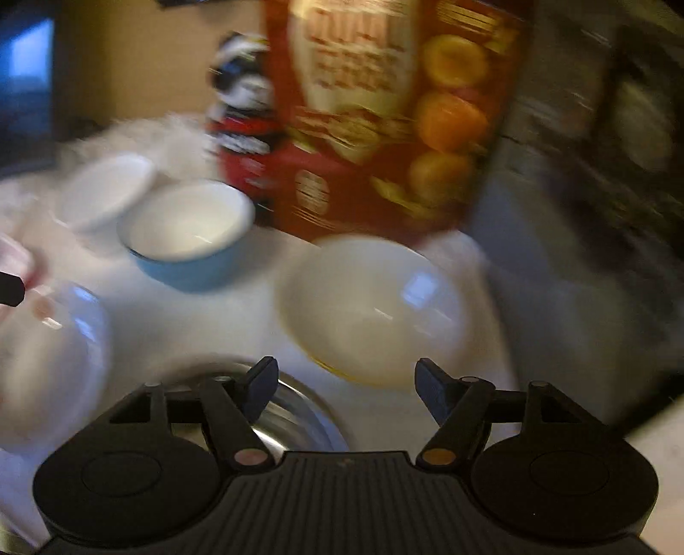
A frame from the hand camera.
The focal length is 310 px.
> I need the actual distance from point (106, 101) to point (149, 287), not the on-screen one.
0.438 meters
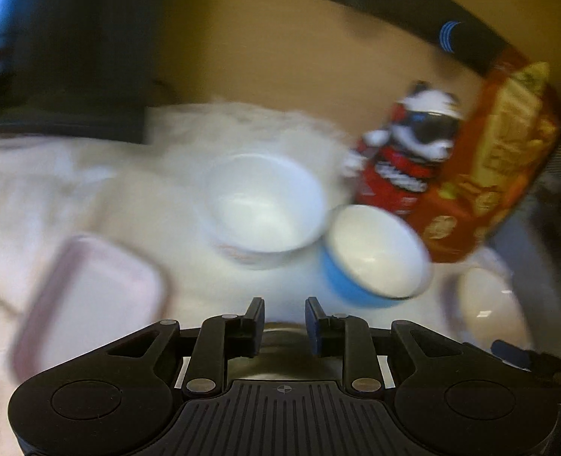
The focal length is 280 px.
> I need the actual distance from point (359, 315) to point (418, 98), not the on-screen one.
0.282 meters
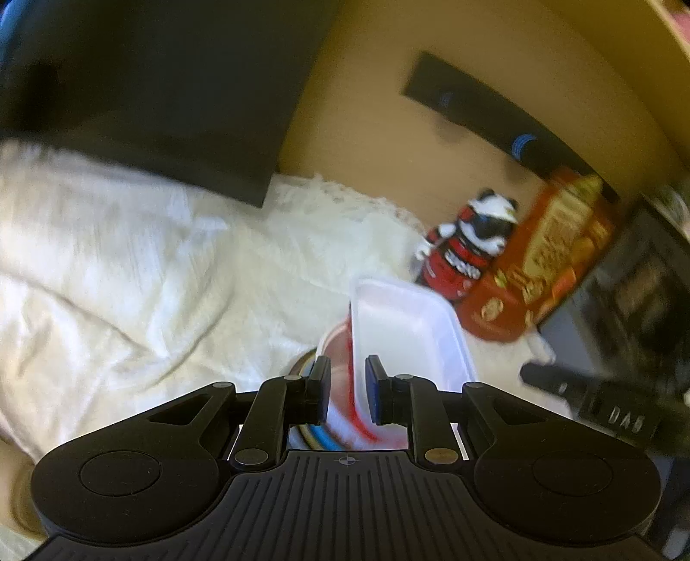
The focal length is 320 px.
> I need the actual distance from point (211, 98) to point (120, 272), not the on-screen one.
0.258 meters
